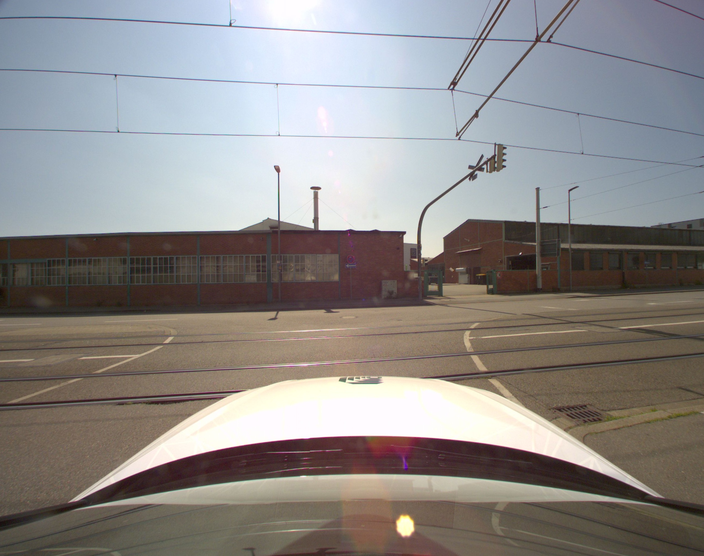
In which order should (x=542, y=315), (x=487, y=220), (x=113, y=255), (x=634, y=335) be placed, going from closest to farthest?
(x=634, y=335), (x=542, y=315), (x=113, y=255), (x=487, y=220)

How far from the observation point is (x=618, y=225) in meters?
40.4

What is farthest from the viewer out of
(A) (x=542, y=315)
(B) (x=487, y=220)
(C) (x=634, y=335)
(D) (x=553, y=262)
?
(B) (x=487, y=220)

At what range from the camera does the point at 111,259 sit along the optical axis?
19884 millimetres

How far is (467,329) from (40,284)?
29760mm

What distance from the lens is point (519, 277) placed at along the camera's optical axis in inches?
902

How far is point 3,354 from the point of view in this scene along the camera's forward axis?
593 cm

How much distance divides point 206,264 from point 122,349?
14.3 m

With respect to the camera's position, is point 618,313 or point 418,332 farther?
point 618,313

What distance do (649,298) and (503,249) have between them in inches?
564

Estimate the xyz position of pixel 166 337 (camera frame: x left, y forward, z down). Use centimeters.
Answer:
(536, 743, 170)

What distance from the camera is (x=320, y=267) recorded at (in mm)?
19512

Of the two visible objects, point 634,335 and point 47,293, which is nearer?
point 634,335

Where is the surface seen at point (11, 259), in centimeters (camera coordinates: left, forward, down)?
(2652, 2024, -132)

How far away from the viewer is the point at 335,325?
8.84 metres

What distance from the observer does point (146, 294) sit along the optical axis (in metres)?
19.0

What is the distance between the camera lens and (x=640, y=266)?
26591 mm

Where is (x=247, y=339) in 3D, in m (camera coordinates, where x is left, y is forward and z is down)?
(2.90, 6.99, 1.65)

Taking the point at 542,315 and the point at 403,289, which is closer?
the point at 542,315

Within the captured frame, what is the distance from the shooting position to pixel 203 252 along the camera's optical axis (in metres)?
18.9

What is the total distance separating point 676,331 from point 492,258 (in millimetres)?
26977

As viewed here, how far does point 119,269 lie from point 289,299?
43.1 feet

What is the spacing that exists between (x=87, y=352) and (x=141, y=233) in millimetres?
16548
